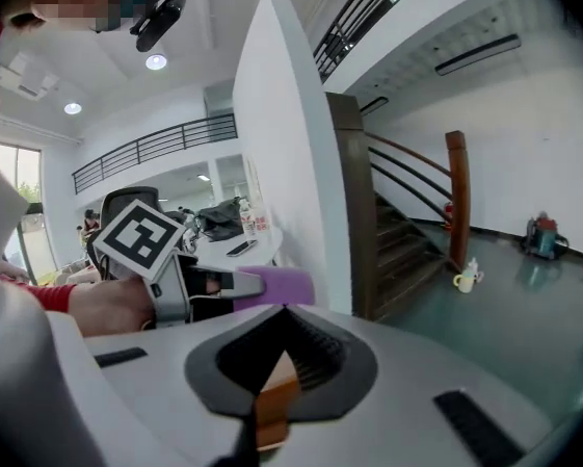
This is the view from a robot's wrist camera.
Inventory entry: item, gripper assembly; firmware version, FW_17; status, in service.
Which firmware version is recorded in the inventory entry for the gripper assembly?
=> The recorded firmware version is FW_17.
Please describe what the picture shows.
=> The picture shows a wide-angle indoor view over a pale tabletop, with dark gripper jaws around an orange-brown object, a hand-held device bearing a black-and-white marker and holding a purple object, and a staircase with railings in the background.
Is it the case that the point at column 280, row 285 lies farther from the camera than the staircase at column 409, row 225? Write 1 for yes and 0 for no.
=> 0
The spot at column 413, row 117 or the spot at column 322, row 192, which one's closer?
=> the spot at column 322, row 192
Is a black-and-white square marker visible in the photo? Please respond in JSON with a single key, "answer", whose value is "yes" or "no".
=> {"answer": "yes"}
